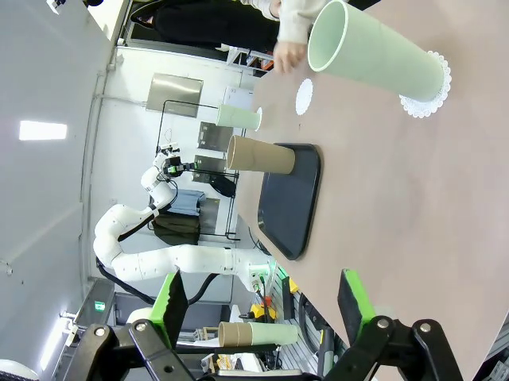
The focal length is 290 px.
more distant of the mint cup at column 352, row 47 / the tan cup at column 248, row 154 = tan cup
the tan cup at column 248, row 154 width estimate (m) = 0.071
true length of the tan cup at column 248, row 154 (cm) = 16.9
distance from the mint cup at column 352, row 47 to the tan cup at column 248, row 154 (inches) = 17.3
